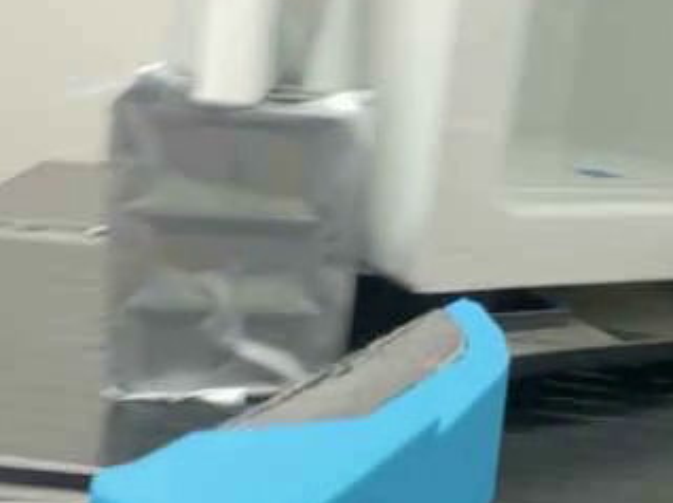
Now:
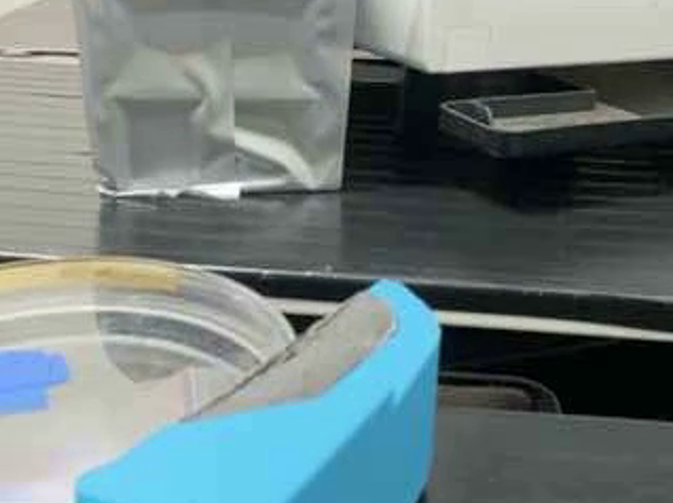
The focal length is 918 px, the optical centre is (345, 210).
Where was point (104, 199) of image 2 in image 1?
[112, 401]
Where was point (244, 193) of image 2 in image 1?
[247, 398]
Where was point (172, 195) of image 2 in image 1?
[179, 399]
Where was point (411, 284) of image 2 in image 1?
out of view
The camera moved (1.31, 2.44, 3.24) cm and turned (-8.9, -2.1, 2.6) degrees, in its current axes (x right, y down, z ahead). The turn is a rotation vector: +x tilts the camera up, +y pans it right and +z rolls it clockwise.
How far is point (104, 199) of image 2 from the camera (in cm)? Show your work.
Match in image 1: (112, 401)
Lens distortion: small
Without the rotation = (112, 401) rotated by (8.9, 2.1, -2.6) degrees = (157, 264)
Parallax in y = 264 - 199 = 65 px
Pixels from centre = 264 - 210 = 54 px
Depth = (focal length × move down - pixels from centre × move ahead) / parallax = (918 × 2.44 - 54 × 3.24) / 65 = (2239.92 - 174.96) / 65 = 2064.96 / 65 = 31.8 cm
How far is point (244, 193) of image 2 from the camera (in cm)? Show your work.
Match in image 1: (247, 398)
Lens distortion: small
Without the rotation = (247, 398) rotated by (8.9, 2.1, -2.6) degrees = (288, 256)
Parallax in y = 256 - 193 = 63 px
Pixels from centre = 256 - 210 = 46 px
Depth = (focal length × move down - pixels from centre × move ahead) / parallax = (918 × 2.44 - 46 × 3.24) / 63 = (2239.92 - 149.04) / 63 = 2090.88 / 63 = 33.2 cm
